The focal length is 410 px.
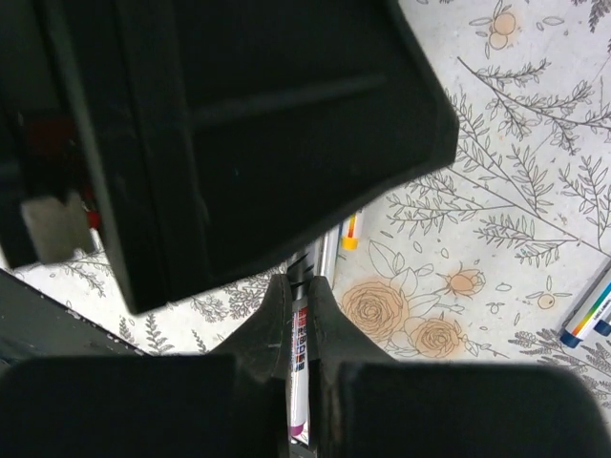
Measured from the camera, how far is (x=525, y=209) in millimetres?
219

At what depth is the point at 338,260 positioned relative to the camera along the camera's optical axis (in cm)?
23.8

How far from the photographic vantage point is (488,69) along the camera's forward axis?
202 mm

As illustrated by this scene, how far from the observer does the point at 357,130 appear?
0.081 meters

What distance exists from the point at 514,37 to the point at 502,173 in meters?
0.065

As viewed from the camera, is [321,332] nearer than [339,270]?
Yes

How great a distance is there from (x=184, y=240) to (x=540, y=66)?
0.690 ft

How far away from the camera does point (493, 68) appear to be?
0.202 metres

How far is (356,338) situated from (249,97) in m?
0.053

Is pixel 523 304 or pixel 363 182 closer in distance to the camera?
pixel 363 182

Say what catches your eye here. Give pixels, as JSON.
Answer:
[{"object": "pen", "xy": [298, 356]}]

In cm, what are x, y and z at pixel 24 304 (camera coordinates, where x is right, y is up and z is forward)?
(-18.4, -5.0, 26.6)

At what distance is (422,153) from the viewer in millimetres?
95

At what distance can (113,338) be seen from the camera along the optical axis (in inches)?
10.52

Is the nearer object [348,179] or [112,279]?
[348,179]

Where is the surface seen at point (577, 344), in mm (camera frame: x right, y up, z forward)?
(152, -65, 228)

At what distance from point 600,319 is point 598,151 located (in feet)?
0.297

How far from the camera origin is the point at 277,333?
90 millimetres
